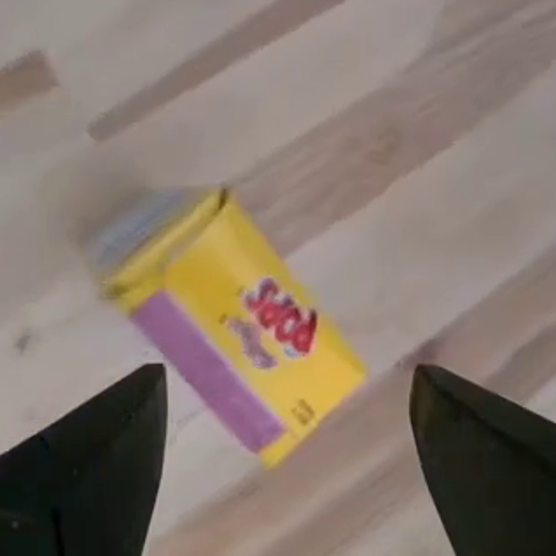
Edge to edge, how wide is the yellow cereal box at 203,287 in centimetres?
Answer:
To fit around the yellow cereal box at 203,287, the fingers should spread 3.8cm.
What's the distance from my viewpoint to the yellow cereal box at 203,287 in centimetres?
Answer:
The camera sees the yellow cereal box at 203,287 at a depth of 14.0cm.
